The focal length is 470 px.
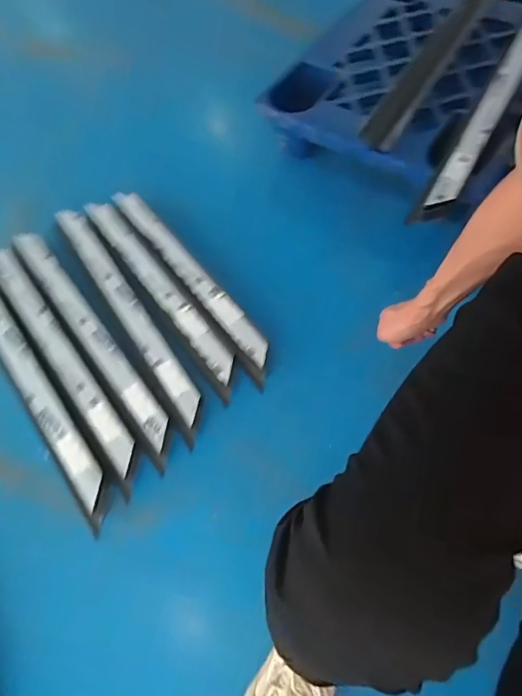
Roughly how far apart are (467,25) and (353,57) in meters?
0.280

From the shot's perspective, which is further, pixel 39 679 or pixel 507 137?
pixel 507 137

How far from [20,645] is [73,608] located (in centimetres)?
8.3

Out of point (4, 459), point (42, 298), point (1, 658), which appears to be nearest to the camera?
point (1, 658)

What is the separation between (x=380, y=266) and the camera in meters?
0.961

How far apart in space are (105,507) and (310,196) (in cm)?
75.6

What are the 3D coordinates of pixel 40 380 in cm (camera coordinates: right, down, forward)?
(-39.1, 5.4, 85.8)

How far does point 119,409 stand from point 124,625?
13.27 inches

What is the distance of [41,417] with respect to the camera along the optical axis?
836 millimetres

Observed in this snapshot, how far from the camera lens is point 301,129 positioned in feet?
3.208

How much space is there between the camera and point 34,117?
169.5 cm

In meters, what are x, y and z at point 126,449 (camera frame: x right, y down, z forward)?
(-0.221, 0.164, 0.801)

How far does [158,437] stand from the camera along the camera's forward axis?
2.648 ft

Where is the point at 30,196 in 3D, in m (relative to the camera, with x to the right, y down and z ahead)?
(-0.884, -0.589, 1.804)

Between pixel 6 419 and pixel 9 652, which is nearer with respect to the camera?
pixel 9 652

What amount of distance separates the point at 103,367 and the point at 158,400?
0.410 feet

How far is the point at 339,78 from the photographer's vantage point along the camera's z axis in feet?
3.408

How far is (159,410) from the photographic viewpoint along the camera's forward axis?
81.9 centimetres

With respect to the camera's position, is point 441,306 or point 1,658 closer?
point 441,306

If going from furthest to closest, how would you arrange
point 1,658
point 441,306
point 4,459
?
point 4,459 > point 1,658 > point 441,306

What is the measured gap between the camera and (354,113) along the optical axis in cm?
97.1

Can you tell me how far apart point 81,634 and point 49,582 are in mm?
94

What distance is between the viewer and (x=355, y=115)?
97.2 cm
